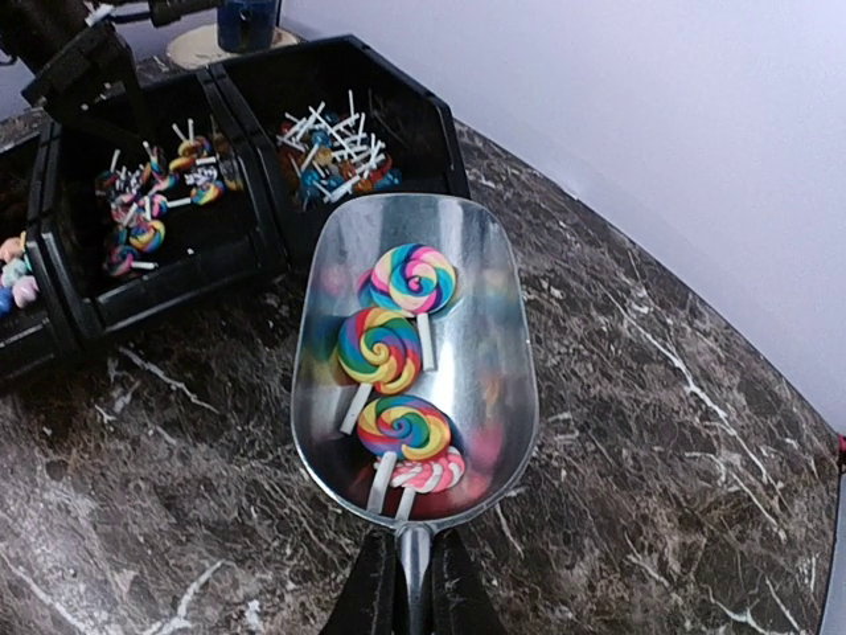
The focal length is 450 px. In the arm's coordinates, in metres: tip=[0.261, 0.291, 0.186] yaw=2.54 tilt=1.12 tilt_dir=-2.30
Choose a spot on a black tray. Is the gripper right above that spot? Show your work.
Black tray: at (269, 85)
Going straight down, the gripper lands at: (411, 548)
Offset right in the picture ≈ -0.099 m
Offset up in the picture ≈ 0.314 m
Picture right, in the arm's axes = (cos(yaw), sin(yaw)) = (cos(2.54), sin(2.54)) = (-0.824, 0.566)
Picture up, in the arm's axes = (-sin(yaw), cos(yaw)) = (-0.566, -0.824)
Move = offset right × picture right + offset up × picture up = -0.099 × (-0.824, 0.566) + 0.314 × (-0.566, -0.824) = (-0.096, -0.315) m
Goal = tip + move = (0.261, 0.291) + (-0.096, -0.315) = (0.165, -0.024) m
Length of the move = √((-0.096)² + (-0.315)²) = 0.329 m
Lined up (within 0.02 m)? 0.329 ≥ 0.02, so no
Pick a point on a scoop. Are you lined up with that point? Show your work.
Scoop: at (483, 386)
Going straight down, the gripper lands at: (411, 548)
Offset right in the picture ≈ 0.016 m
Offset up in the picture ≈ 0.039 m
Picture right, in the arm's axes = (cos(yaw), sin(yaw)) = (cos(2.54), sin(2.54)) = (-0.824, 0.566)
Picture up, in the arm's axes = (-sin(yaw), cos(yaw)) = (-0.566, -0.824)
Move = offset right × picture right + offset up × picture up = 0.016 × (-0.824, 0.566) + 0.039 × (-0.566, -0.824) = (-0.035, -0.023) m
Goal = tip + move = (0.261, 0.291) + (-0.035, -0.023) = (0.226, 0.268) m
Length of the move = √((-0.035)² + (-0.023)²) = 0.042 m
Lined up (within 0.02 m)? 0.042 ≥ 0.02, so no
